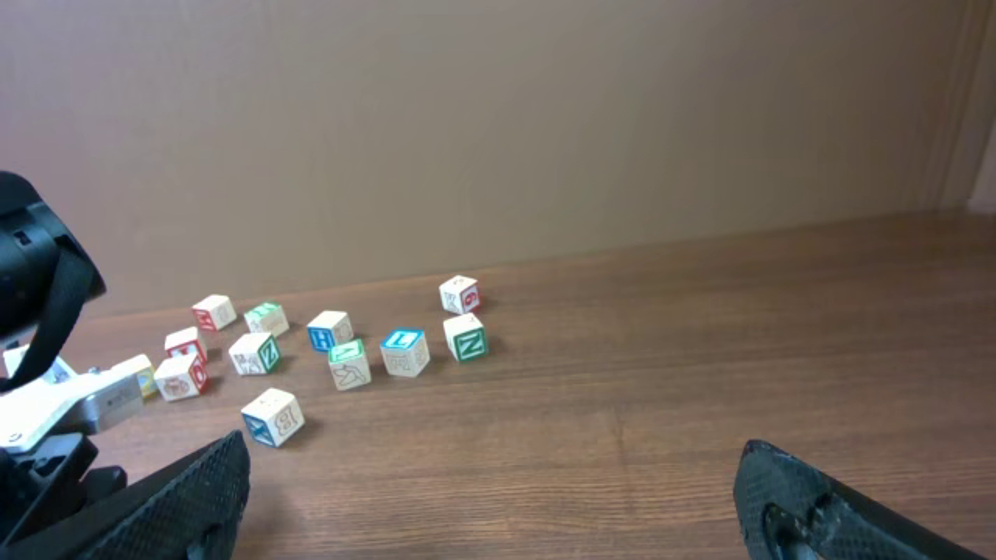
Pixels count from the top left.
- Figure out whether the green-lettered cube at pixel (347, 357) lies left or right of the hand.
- left
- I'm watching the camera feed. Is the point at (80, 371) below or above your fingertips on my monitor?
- above
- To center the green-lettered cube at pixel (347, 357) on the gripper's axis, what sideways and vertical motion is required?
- left 129 millimetres; down 174 millimetres
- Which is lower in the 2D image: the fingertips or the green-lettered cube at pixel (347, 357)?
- the fingertips
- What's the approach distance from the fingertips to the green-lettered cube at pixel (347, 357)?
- 299 millimetres
